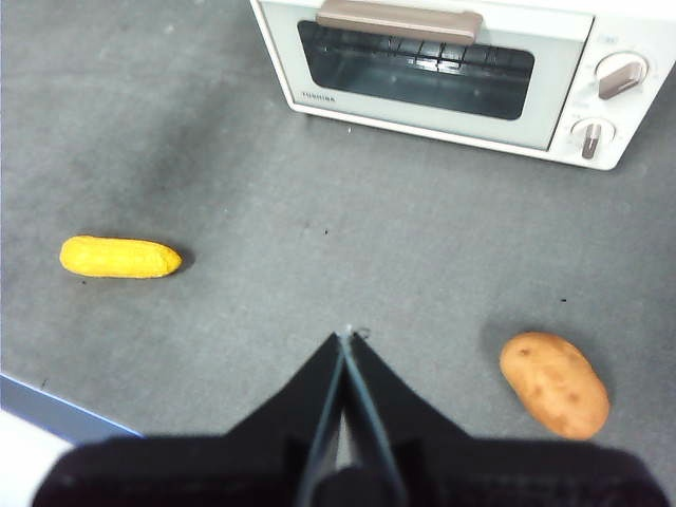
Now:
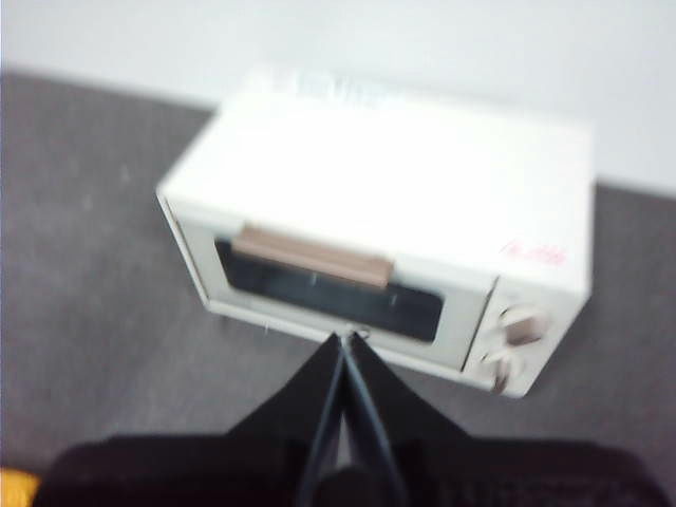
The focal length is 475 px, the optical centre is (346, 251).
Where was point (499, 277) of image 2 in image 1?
[595, 17]
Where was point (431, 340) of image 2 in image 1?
[518, 113]
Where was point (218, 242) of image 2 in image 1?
[301, 24]
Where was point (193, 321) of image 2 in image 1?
[281, 128]
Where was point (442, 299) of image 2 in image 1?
[533, 56]
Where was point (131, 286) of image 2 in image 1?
[221, 101]
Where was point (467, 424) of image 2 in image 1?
[550, 203]
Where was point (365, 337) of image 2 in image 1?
[449, 124]
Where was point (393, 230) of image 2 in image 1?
out of view
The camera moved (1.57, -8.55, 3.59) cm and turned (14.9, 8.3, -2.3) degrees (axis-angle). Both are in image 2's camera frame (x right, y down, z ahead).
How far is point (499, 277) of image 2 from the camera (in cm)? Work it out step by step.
In image 1: (595, 17)
Lens distortion: small
Corrected for the turn = (595, 17) rotated by (-14.9, -8.3, 2.3) degrees = (502, 172)
Disparity in y = 172 - 277 = -105 px
Pixels from centre = 172 - 251 = -79 px
Depth = (focal length * move down - pixels from centre * move ahead) / disparity = (475 * (-8.55) - (-79) * 3.59) / (-105) = (-4061.25 - (-283.61)) / (-105) = -3777.64 / (-105) = 36.0 cm
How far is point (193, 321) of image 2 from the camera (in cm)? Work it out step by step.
In image 1: (281, 128)
Lens distortion: small
Corrected for the turn = (281, 128) rotated by (-14.9, -8.3, 2.3) degrees = (215, 249)
Disparity in y = 249 - 321 = -72 px
Pixels from centre = 249 - 251 = -2 px
Depth = (focal length * move down - pixels from centre * move ahead) / disparity = (475 * (-8.55) - (-2) * 3.59) / (-72) = (-4061.25 - (-7.18)) / (-72) = -4054.07 / (-72) = 56.3 cm
